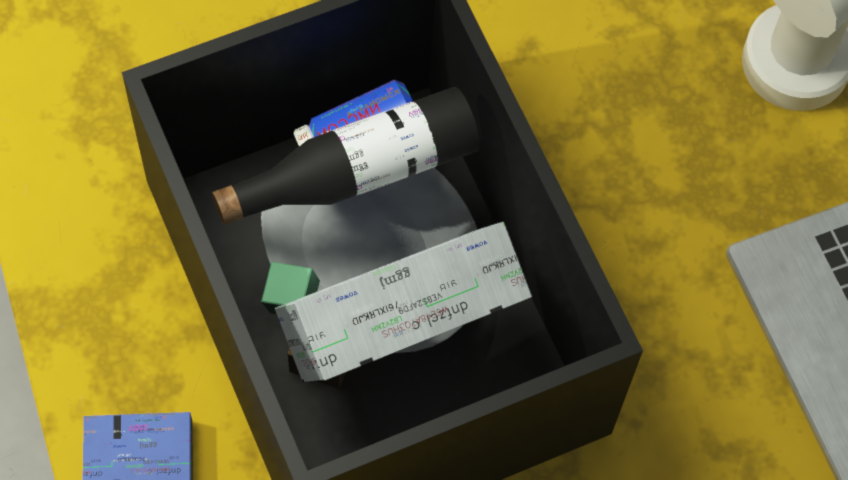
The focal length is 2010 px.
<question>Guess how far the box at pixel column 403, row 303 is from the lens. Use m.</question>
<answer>1.67 meters</answer>
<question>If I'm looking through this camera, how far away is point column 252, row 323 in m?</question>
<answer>1.85 meters</answer>
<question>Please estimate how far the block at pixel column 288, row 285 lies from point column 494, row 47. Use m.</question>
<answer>0.39 meters</answer>
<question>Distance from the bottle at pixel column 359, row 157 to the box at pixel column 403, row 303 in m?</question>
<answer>0.13 meters</answer>
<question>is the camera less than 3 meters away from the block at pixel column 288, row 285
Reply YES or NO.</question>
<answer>YES</answer>
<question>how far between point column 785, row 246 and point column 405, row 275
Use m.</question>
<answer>0.42 meters</answer>
